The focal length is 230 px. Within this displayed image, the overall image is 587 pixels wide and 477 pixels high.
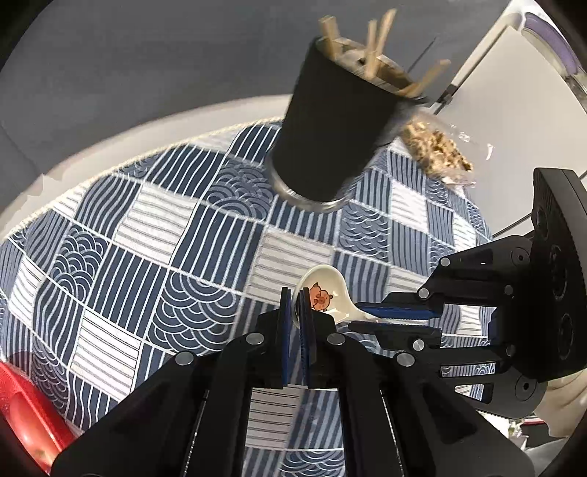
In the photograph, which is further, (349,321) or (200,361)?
(349,321)

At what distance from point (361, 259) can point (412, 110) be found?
6.55 inches

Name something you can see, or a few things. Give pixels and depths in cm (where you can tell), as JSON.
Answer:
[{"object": "round white table", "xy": [130, 145], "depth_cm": 21.4}, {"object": "white cabinet", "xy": [492, 76]}, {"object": "black utensil cup", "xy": [334, 135], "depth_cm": 15.7}]

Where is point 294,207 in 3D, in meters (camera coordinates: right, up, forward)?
(0.002, 0.034, 0.247)

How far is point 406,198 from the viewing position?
31.7 cm

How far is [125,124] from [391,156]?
41.6 cm

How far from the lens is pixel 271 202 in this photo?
0.788ft

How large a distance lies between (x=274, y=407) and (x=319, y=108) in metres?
0.25

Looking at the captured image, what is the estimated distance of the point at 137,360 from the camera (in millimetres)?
142

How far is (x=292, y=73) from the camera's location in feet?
0.91

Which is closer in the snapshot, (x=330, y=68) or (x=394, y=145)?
(x=330, y=68)

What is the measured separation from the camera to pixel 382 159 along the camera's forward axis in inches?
13.12

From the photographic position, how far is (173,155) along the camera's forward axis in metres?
0.23

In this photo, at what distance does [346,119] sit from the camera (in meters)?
0.14

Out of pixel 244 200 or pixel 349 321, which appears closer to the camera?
pixel 349 321

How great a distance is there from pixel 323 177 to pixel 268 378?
17.7 cm

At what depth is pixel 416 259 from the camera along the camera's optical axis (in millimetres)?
278

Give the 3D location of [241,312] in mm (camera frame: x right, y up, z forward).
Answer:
(-45, -65, 190)
